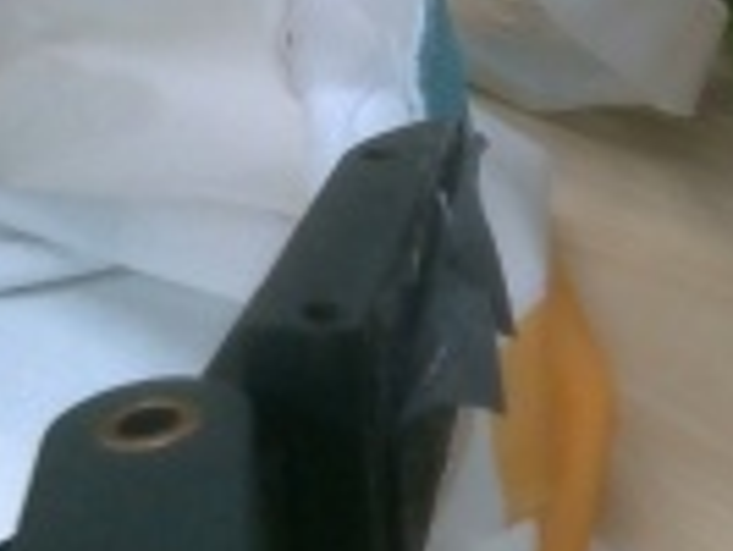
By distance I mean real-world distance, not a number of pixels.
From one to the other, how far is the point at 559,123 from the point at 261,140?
0.257ft

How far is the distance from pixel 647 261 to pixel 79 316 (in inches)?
5.42

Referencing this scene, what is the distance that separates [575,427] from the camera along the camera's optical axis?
240 millimetres

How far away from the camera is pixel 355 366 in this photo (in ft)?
0.24

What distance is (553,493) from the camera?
23.0 centimetres

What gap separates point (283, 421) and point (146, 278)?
0.799 feet

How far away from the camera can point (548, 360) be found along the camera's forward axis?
244mm

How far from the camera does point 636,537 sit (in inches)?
9.18

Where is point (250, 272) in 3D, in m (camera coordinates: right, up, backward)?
(-0.025, 0.001, -0.290)

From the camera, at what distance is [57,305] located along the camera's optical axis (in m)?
0.32

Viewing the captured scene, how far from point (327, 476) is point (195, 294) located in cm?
23.2

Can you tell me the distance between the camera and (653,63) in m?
0.23

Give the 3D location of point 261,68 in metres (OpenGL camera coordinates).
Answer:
(-0.026, 0.054, -0.319)

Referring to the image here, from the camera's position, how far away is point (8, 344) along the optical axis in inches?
12.24

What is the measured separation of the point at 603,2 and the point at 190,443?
16.7 centimetres

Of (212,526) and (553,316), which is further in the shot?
(553,316)

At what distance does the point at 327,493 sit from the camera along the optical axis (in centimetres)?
7.7

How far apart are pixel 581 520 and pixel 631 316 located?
0.191 ft

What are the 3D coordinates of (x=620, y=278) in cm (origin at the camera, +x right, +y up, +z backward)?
(5.9, -0.1, -27.8)
